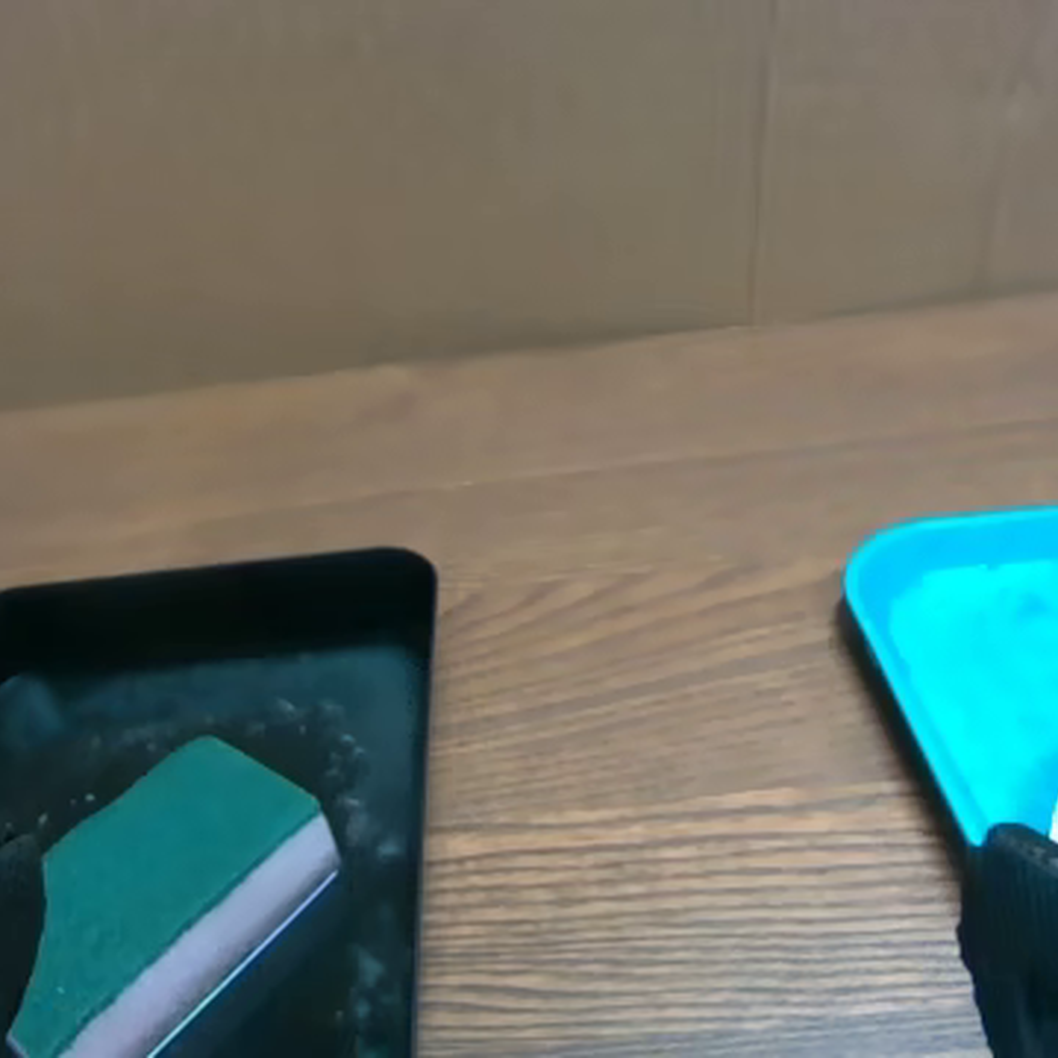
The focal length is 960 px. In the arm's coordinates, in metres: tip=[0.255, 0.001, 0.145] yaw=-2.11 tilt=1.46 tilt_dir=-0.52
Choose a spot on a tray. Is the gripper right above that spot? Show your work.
Tray: at (1038, 615)
Spot straight below the gripper: below the image
Gap right in the image ≈ 0.178 m
Gap up in the image ≈ 0.209 m
Image right, in the arm's axes = (cos(yaw), sin(yaw)) = (cos(-2.11), sin(-2.11)) = (-0.513, -0.858)
Image up, in the arm's axes = (-sin(yaw), cos(yaw)) = (0.858, -0.513)
Move = gap right × image right + gap up × image up = 0.178 × (-0.513, -0.858) + 0.209 × (0.858, -0.513) = (0.088, -0.260) m
Target = tip + move = (0.255, 0.001) + (0.088, -0.260) = (0.343, -0.259) m
Length of the move = √(0.088² + (-0.260)²) = 0.274 m
Lined up (within 0.02 m)? 0.274 ≥ 0.02, so no
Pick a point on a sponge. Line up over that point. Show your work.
Sponge: at (189, 868)
Spot straight below the gripper: below the image
Gap right in the image ≈ -0.094 m
Gap up in the image ≈ 0.100 m
Image right, in the arm's axes = (cos(yaw), sin(yaw)) = (cos(-2.11), sin(-2.11)) = (-0.513, -0.858)
Image up, in the arm's axes = (-sin(yaw), cos(yaw)) = (0.858, -0.513)
Move = gap right × image right + gap up × image up = -0.094 × (-0.513, -0.858) + 0.100 × (0.858, -0.513) = (0.134, 0.029) m
Target = tip + move = (0.255, 0.001) + (0.134, 0.029) = (0.389, 0.030) m
Length of the move = √(0.134² + 0.029²) = 0.137 m
Already lined up (within 0.02 m)? 0.137 ≥ 0.02, so no
